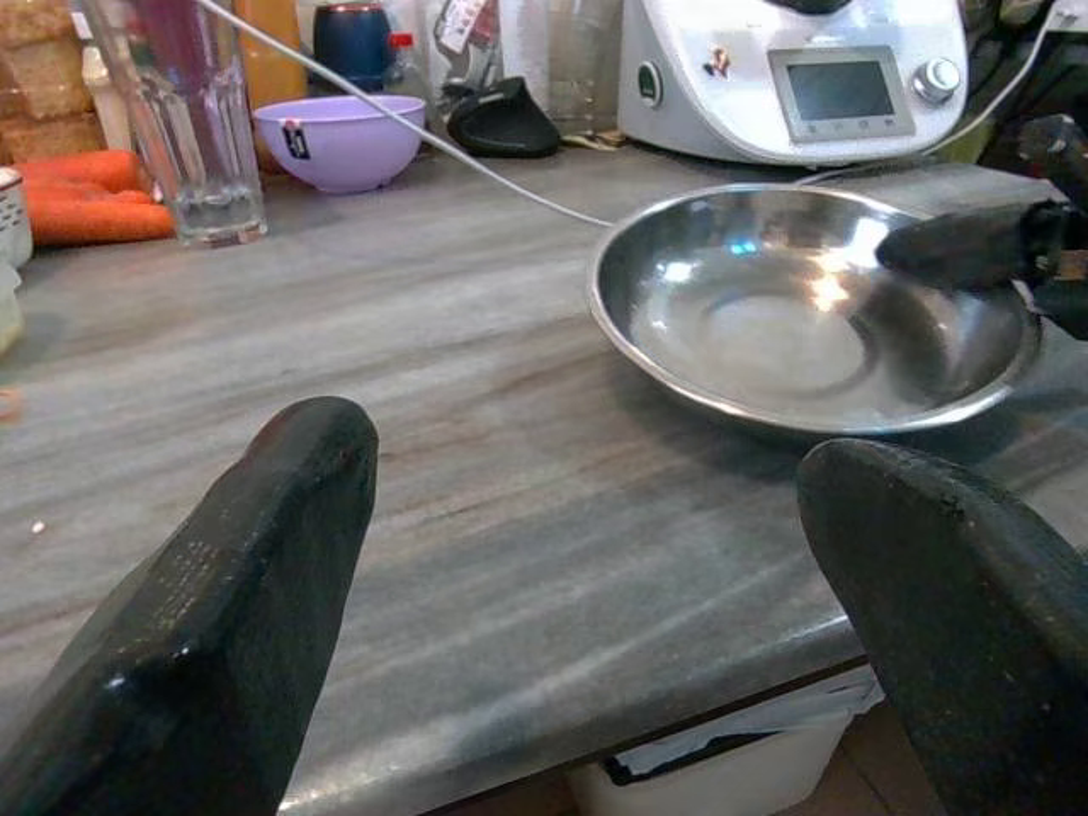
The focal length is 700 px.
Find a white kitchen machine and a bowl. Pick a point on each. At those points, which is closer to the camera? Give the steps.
White kitchen machine: at (810, 84), depth ≈ 56.5 cm
Bowl: at (750, 296), depth ≈ 31.3 cm
Compare the depths: 31.3 < 56.5
Answer: bowl
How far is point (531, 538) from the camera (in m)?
0.200
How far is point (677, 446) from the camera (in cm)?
23.7
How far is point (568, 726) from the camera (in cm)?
15.3
